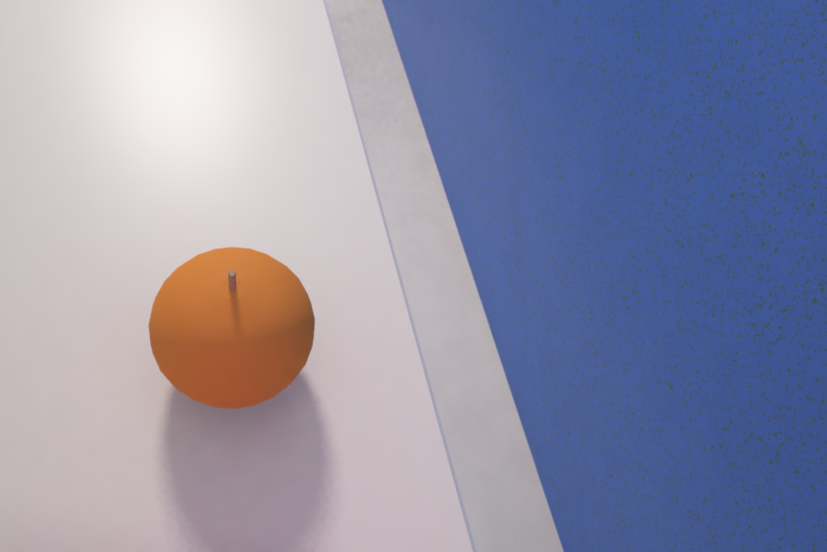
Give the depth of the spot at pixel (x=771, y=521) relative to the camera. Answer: around 22.1 inches
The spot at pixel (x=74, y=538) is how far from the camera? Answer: around 10.1 inches
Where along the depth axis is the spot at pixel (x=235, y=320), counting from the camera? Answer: around 9.9 inches
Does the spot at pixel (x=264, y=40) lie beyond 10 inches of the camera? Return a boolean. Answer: true
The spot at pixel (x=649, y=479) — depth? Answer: around 28.0 inches
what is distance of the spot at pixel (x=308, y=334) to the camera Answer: around 10.7 inches
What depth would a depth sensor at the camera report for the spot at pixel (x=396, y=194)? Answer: around 45.8 inches
